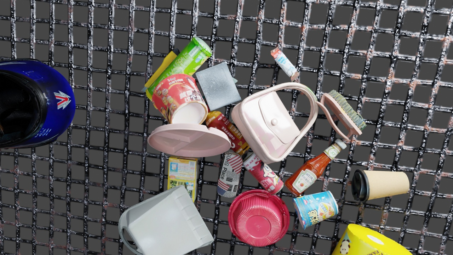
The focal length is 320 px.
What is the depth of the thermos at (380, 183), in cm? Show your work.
Edges: (351, 185), (409, 188)
Physical size across the view ≈ 16.4 cm
Apparent size = √((409 - 351)² + (188 - 185)²) = 58 px
Depth = focal length · physical size / apparent size = 320 · 16.4 / 58 = 90.5 cm
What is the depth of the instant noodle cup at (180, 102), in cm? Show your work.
Edges: (151, 101), (204, 101)
Physical size across the view ≈ 14.6 cm
Apparent size = 204 - 151 = 53 px
Depth = focal length · physical size / apparent size = 320 · 14.6 / 53 = 88.2 cm
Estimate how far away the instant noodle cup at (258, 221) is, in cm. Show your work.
Edges: (228, 218), (289, 218)
Physical size across the view ≈ 18.8 cm
Apparent size = 289 - 228 = 61 px
Depth = focal length · physical size / apparent size = 320 · 18.8 / 61 = 98.6 cm
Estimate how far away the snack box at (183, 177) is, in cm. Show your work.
Edges: (196, 158), (193, 202)
Physical size across the view ≈ 13.7 cm
Apparent size = √((196 - 193)² + (202 - 158)²) = 44 px
Depth = focal length · physical size / apparent size = 320 · 13.7 / 44 = 99.6 cm
